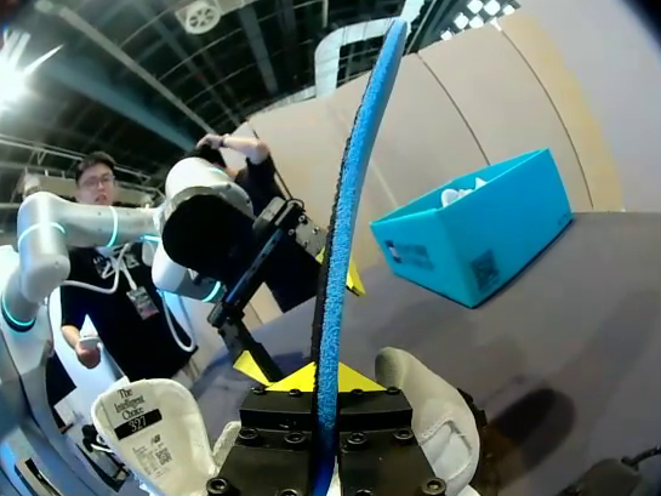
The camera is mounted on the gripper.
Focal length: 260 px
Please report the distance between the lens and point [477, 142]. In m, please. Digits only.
1.564

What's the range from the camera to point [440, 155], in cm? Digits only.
165.7

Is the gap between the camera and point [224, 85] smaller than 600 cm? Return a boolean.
True

